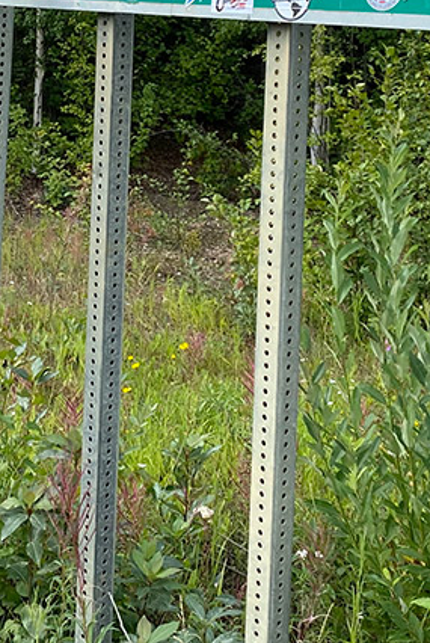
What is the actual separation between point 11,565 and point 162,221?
18.5ft

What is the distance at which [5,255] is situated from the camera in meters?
7.07

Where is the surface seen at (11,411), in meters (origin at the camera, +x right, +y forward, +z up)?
(-0.64, 3.77, -0.28)

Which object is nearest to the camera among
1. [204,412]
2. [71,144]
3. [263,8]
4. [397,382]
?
[263,8]

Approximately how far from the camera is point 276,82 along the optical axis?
2.26 metres

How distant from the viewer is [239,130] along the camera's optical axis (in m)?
15.6

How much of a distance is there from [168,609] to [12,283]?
386cm

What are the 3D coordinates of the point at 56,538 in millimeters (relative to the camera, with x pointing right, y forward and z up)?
(-420, 3212, -563)

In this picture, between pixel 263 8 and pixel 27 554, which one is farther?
pixel 27 554

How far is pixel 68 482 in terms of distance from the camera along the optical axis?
3.19 metres

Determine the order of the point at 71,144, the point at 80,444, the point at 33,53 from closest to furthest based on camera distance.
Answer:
1. the point at 80,444
2. the point at 71,144
3. the point at 33,53

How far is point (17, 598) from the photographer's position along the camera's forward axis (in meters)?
3.35

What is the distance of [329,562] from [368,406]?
0.71 m

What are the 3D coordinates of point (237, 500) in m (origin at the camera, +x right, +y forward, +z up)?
(0.06, 3.69, -0.53)

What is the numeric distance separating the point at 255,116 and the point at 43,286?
909 cm

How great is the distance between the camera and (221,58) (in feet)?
47.3

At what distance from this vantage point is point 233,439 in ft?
13.5

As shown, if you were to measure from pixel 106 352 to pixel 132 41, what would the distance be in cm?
73

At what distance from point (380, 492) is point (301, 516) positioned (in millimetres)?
555

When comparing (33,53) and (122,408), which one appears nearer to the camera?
(122,408)

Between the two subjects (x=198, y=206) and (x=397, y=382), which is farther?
(x=198, y=206)

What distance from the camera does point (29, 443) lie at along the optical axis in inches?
143

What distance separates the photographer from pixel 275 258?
7.54ft
